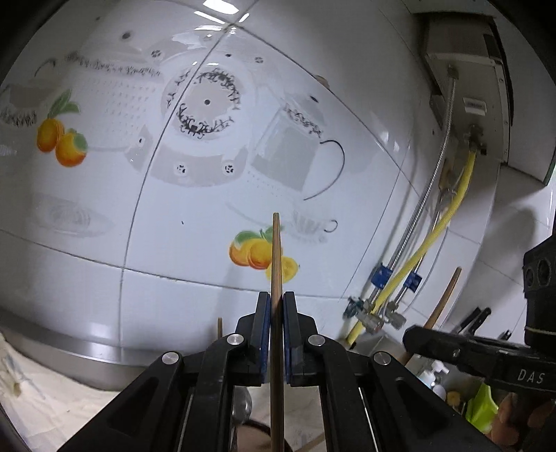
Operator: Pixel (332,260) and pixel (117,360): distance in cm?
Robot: 31.0cm.
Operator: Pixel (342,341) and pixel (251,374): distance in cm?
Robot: 42.9cm.
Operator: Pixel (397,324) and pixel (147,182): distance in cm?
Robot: 51.5cm.
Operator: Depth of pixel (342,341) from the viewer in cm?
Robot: 42.7cm.
